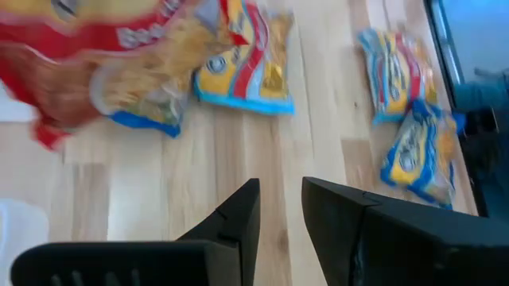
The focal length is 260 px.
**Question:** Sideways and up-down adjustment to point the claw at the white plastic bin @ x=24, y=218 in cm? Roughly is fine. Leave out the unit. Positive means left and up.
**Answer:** 20, -7

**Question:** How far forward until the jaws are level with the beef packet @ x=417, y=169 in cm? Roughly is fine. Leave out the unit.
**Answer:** 19

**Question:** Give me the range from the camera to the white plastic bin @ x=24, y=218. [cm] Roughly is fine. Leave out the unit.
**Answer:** 21

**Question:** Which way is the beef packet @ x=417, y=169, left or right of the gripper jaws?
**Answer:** right

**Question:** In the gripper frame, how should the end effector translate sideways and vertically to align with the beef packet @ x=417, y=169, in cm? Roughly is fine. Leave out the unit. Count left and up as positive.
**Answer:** -19, -8

